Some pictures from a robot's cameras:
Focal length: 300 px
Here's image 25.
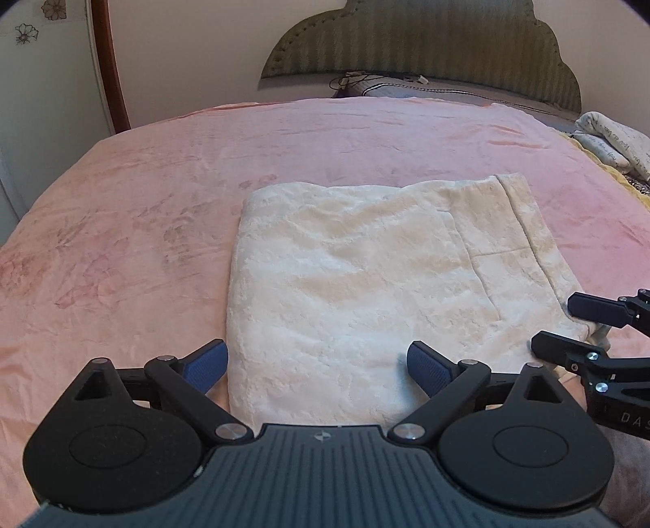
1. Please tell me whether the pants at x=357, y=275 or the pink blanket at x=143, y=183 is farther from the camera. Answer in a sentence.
Depth comparison of the pants at x=357, y=275 and the pink blanket at x=143, y=183: the farther is the pink blanket.
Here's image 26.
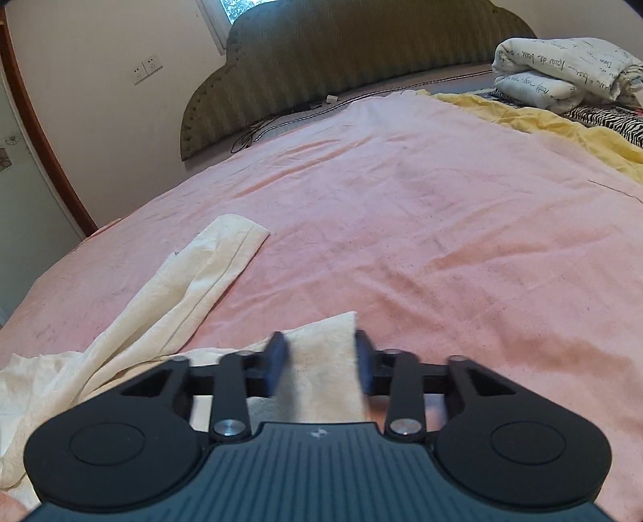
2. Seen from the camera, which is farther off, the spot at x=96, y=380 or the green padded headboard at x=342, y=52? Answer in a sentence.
Given the spot at x=96, y=380 and the green padded headboard at x=342, y=52, the farther one from the lens is the green padded headboard at x=342, y=52.
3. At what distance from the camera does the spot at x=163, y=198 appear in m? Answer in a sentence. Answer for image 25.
From where the picture was taken, the spot at x=163, y=198 is about 0.335 m away.
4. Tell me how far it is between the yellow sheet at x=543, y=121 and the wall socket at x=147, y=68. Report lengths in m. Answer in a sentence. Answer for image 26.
The actual distance between the yellow sheet at x=543, y=121 and the wall socket at x=147, y=68 is close to 1.547 m.
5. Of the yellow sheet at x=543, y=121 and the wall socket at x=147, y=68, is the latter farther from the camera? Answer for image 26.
yes
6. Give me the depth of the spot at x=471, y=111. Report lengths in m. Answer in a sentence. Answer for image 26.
Seen from the camera, the spot at x=471, y=111 lies at a depth of 0.379 m.
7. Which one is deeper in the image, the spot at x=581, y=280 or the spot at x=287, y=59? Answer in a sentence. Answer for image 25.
Of the spot at x=287, y=59 and the spot at x=581, y=280, the one with the larger depth is the spot at x=287, y=59.
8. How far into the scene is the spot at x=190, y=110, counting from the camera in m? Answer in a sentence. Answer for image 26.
By my estimate, the spot at x=190, y=110 is 1.150 m from the camera.
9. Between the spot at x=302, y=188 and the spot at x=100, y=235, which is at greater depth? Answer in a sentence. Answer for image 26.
Seen from the camera, of the spot at x=302, y=188 and the spot at x=100, y=235 the further one is the spot at x=100, y=235.
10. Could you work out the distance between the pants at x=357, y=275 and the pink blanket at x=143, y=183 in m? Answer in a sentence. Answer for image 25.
Taking depth into account, the pants at x=357, y=275 and the pink blanket at x=143, y=183 are 0.345 m apart.
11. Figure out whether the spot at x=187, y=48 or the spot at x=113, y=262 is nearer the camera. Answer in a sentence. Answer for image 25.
Looking at the spot at x=113, y=262 and the spot at x=187, y=48, the camera sits closer to the spot at x=113, y=262.
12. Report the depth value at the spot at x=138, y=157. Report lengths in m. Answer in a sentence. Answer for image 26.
The distance between the lens and the spot at x=138, y=157 is 1.257 m.
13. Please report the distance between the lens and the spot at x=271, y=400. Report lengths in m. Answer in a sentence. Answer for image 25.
Relative to the camera, the spot at x=271, y=400 sits at a depth of 0.140 m.
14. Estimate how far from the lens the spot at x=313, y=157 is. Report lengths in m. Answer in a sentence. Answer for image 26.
The spot at x=313, y=157 has a depth from the camera of 0.393 m.
